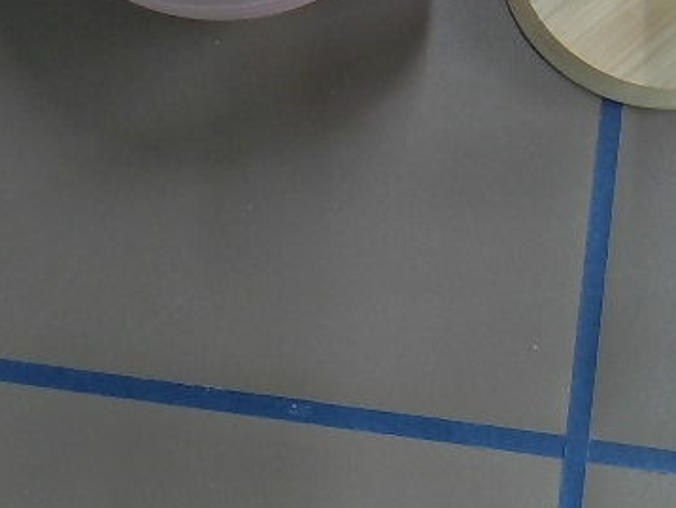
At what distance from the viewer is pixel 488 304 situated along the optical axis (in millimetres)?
383

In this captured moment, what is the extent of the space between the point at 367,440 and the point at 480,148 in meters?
0.140

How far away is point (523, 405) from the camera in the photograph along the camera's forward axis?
374 millimetres

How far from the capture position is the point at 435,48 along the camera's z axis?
1.327ft

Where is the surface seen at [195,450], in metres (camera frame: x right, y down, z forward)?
(-0.061, 0.084, 0.373)

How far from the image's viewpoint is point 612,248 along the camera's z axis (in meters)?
0.387

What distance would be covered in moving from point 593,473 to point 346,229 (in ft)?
0.494

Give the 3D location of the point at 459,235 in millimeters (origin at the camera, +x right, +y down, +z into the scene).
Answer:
(54, -8, 388)

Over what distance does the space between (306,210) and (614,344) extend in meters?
0.148

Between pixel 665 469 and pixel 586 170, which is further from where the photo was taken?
pixel 586 170

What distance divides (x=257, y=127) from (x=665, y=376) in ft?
0.695

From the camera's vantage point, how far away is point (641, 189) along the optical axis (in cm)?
39.2

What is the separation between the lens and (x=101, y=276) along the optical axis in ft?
1.269

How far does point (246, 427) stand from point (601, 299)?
16.5 centimetres

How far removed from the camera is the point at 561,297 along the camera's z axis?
38.3 centimetres

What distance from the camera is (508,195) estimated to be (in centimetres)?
39.1

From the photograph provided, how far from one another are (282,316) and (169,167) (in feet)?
0.278

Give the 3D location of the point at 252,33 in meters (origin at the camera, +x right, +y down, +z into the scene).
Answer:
(-0.039, -0.101, 0.407)

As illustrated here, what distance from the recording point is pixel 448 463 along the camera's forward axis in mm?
370

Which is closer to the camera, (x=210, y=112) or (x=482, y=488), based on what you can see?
(x=482, y=488)

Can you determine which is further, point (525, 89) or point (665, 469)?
point (525, 89)
